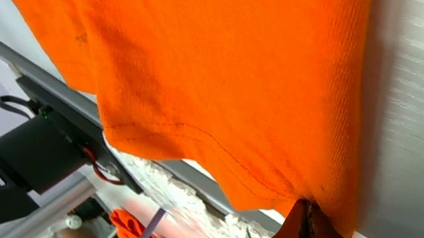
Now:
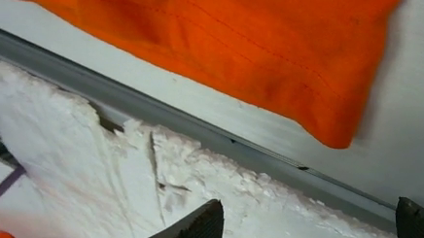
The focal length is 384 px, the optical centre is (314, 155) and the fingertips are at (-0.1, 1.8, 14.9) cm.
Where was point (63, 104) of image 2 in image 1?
[178, 191]
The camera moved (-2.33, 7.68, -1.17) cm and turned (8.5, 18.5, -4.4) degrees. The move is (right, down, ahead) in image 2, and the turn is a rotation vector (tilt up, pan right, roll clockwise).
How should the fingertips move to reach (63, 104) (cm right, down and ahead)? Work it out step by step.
In image 1: (178, 191)
Lens distortion: small
Without the rotation = (178, 191) rotated by (-8.5, -18.5, 4.4) degrees = (2, 245)
Parallax in y = 245 − 104 = 141 px
Pixels from centre = 245 − 155 = 90 px
Depth = (focal length × move down − pixels from centre × move ahead) ÷ parallax = (384 × 7.68 − 90 × (-1.17)) ÷ 141 = (2949.12 − (-105.3)) ÷ 141 = 3054.42 ÷ 141 = 21.7 cm
Right of the camera ≈ -14.4 cm
Down from the camera ≈ -2.9 cm
From the fingertips = (right, down, depth) − fingertips = (-14.4, -2.9, 21.7) − (-0.1, 1.8, 14.9) = (-14.3, -4.7, 6.8) cm
Between the fingers? no
